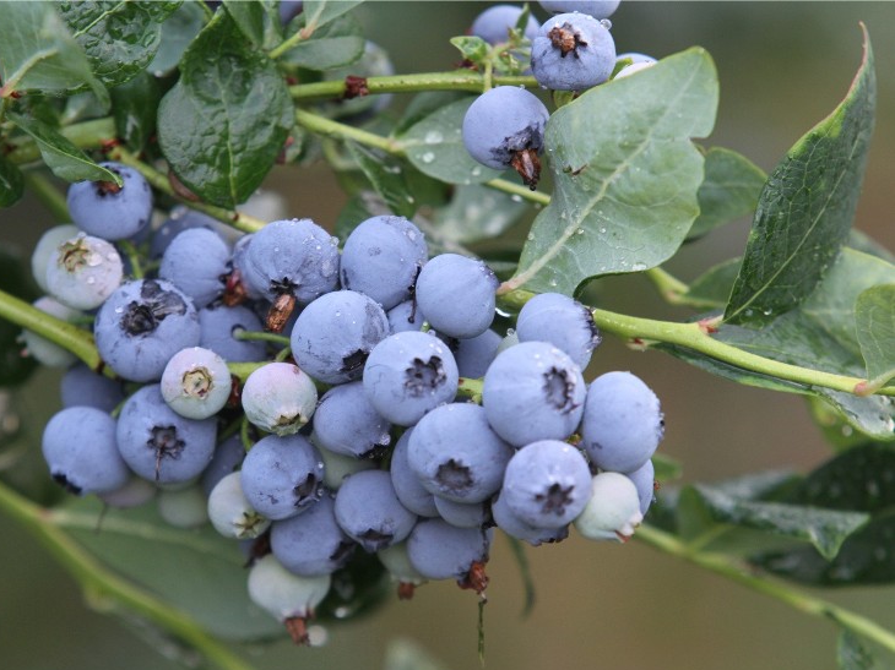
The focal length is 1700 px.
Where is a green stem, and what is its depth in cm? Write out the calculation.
Location: (410, 85)
Opposite edges: (289, 90), (532, 77)
Apparent size = √((532 - 289)² + (90 - 77)²) = 243 px
Real size ≈ 4.0 cm
Depth = focal length × real size / apparent size = 1700 × 4.0 / 243 = 28.0 cm
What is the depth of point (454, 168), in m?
0.293
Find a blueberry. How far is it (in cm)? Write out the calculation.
Location: (145, 328)
Opposite edges: (103, 359), (185, 297)
Apparent size = √((185 - 103)² + (359 - 297)²) = 103 px
Real size ≈ 1.6 cm
Depth = focal length × real size / apparent size = 1700 × 1.6 / 103 = 26.4 cm
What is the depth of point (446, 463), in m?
0.236
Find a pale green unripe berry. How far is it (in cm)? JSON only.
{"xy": [611, 508], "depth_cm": 23.8}
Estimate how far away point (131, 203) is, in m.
0.275
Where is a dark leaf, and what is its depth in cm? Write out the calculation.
Location: (806, 208)
Opposite edges: (749, 326), (867, 37)
Apparent size = √((867 - 749)² + (326 - 37)²) = 312 px
Real size ≈ 5.1 cm
Depth = focal length × real size / apparent size = 1700 × 5.1 / 312 = 27.8 cm
